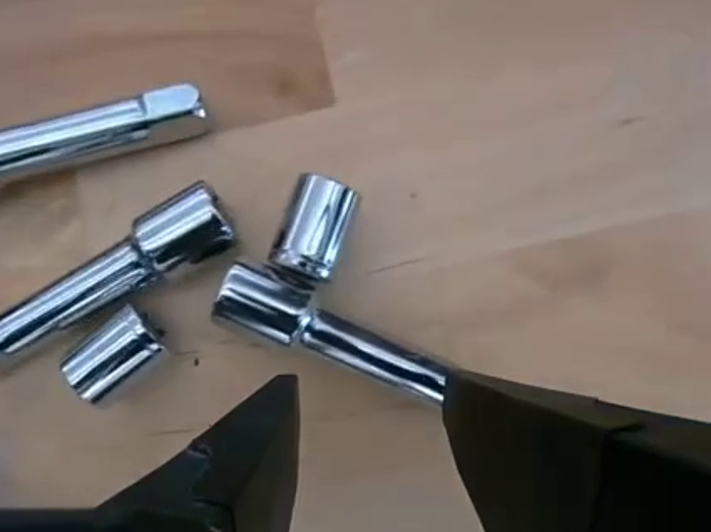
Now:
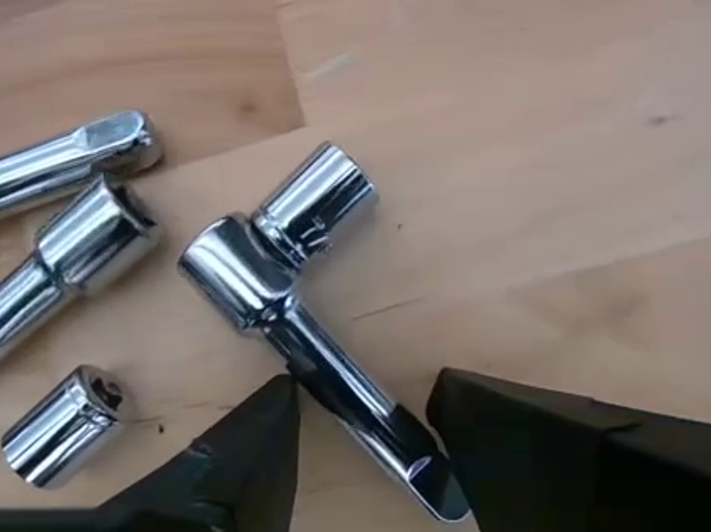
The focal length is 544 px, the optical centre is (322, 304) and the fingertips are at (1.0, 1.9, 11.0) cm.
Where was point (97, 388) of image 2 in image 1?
[149, 321]
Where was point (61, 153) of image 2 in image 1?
[121, 115]
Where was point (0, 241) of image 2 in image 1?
[53, 189]
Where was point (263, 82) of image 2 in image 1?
[298, 64]
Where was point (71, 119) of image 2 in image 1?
[122, 81]
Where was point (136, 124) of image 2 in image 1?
[191, 97]
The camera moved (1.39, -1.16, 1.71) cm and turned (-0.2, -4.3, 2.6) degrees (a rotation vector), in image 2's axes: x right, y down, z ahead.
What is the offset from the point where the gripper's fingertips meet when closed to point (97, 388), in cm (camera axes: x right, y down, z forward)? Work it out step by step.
In image 1: (149, 321)
Lens distortion: small
With the camera's turn undone = (149, 321) rotated by (0.2, 4.3, -2.6) degrees = (194, 326)
Shift in x = 194 - 97 = 97 px
Pixels from centre = 194 - 322 = -128 px
Depth = (focal length * move right - pixels from centre * move ahead) / shift = (544 * 1.39 - (-128) * 1.71) / 97 = (756.16 - (-218.88)) / 97 = 975.04 / 97 = 10.1 cm
Right of the camera = (x - centre x) * depth / focal length = (97 - 322) * 10.1 / 544 = -4.2 cm
Down from the camera = (y - centre y) * depth / focal length = (388 - 304) * 10.1 / 544 = 1.6 cm
From the fingertips = (right, down, depth) - fingertips = (-4.2, 1.6, 10.1) - (1.0, 1.9, 11.0) = (-5.2, -0.3, -0.9) cm
Would closing now pinch that exact spot? no
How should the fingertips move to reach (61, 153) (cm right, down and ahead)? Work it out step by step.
In image 1: (121, 115)
Lens distortion: small
With the camera's turn undone = (121, 115) rotated by (0.2, 4.3, -2.6) degrees = (158, 126)
Shift in x = 158 - 61 = 97 px
Pixels from centre = 158 - 322 = -164 px
Depth = (focal length * move right - pixels from centre * move ahead) / shift = (544 * 1.39 - (-164) * 1.71) / 97 = (756.16 - (-280.44)) / 97 = 1036.6 / 97 = 10.7 cm
Right of the camera = (x - centre x) * depth / focal length = (61 - 322) * 10.7 / 544 = -5.1 cm
Down from the camera = (y - centre y) * depth / focal length = (153 - 304) * 10.7 / 544 = -3.0 cm
From the fingertips = (right, down, depth) - fingertips = (-5.1, -3.0, 10.7) - (1.0, 1.9, 11.0) = (-6.1, -4.9, -0.3) cm
Would closing now pinch that exact spot? no
